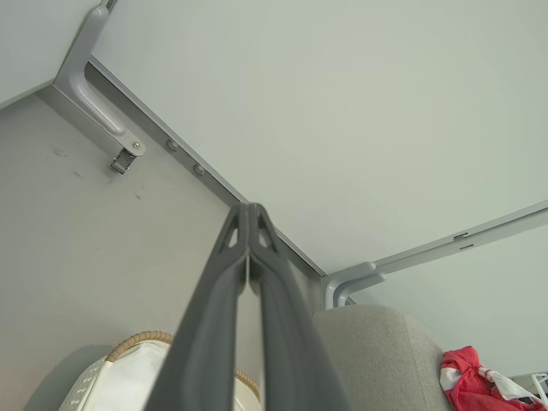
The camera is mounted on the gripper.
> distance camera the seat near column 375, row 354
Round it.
23 in
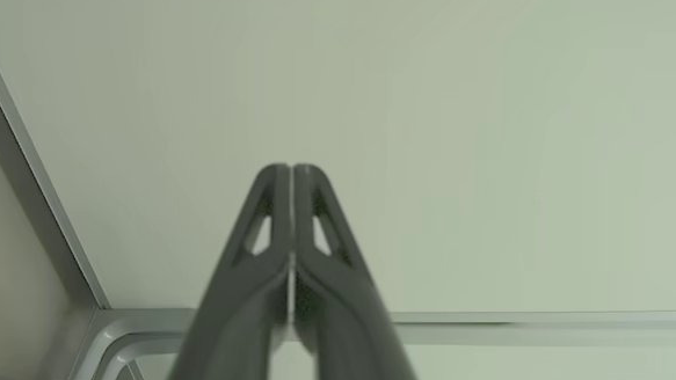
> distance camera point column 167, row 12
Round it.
22 in
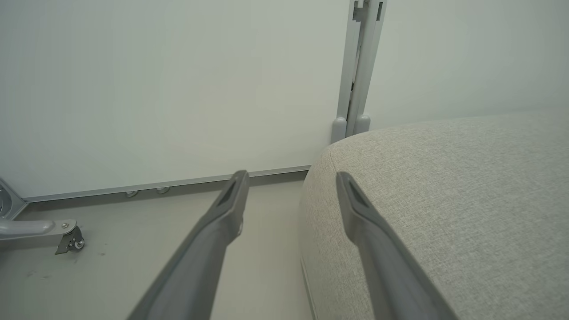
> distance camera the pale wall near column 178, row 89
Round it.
19 in
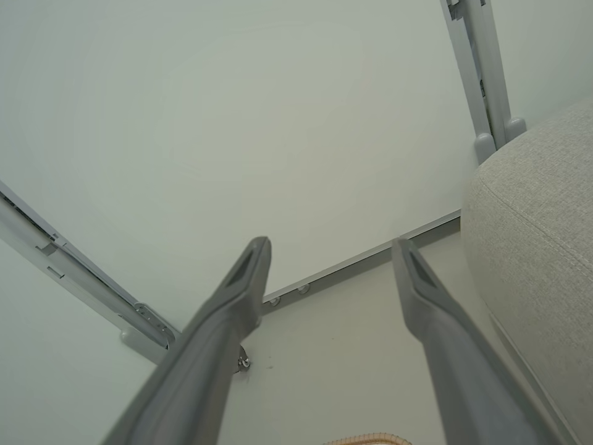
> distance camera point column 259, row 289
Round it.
4 in
